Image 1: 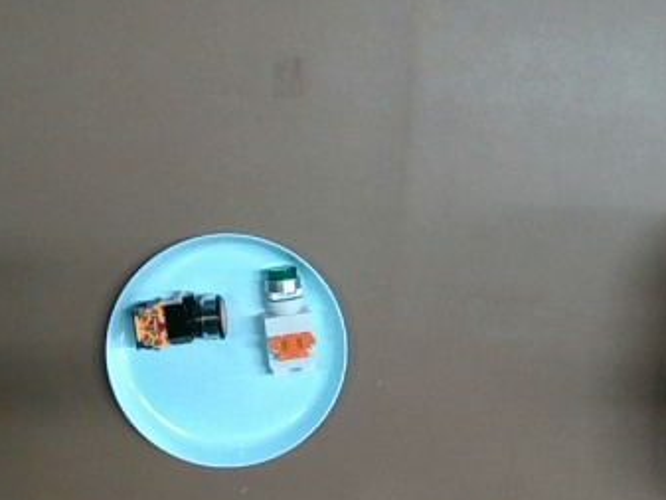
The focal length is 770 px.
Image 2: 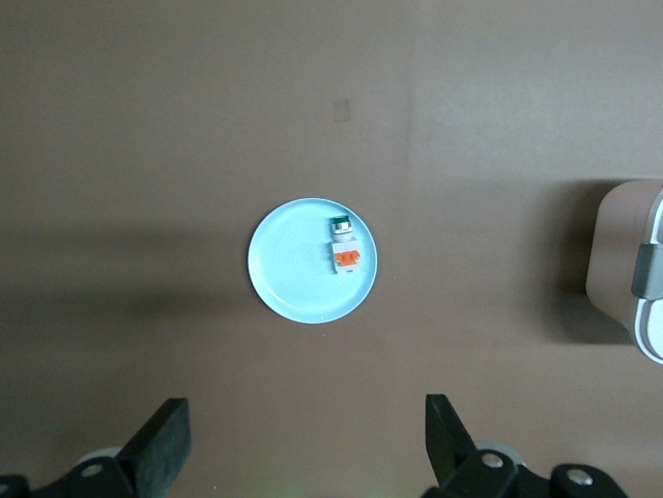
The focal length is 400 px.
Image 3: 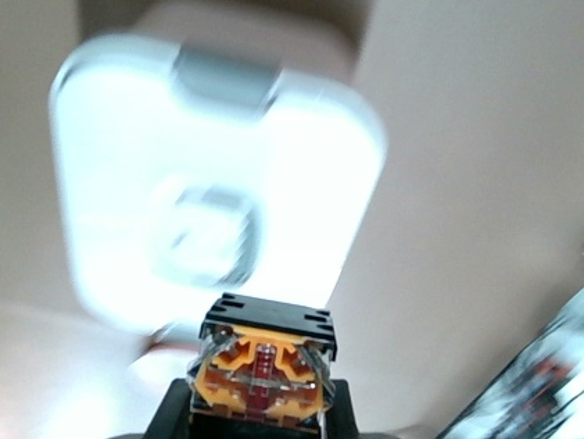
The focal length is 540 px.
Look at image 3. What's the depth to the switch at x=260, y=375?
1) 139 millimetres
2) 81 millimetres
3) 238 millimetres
1

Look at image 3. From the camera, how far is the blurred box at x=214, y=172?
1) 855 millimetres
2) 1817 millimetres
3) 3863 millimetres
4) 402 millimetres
4

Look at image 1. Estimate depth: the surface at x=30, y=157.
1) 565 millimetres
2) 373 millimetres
1

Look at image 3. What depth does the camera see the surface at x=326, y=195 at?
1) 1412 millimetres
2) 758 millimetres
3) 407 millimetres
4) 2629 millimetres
3

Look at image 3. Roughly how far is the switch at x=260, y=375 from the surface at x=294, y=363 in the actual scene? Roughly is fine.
9 millimetres

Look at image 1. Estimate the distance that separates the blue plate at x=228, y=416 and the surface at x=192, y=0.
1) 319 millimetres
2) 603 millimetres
1

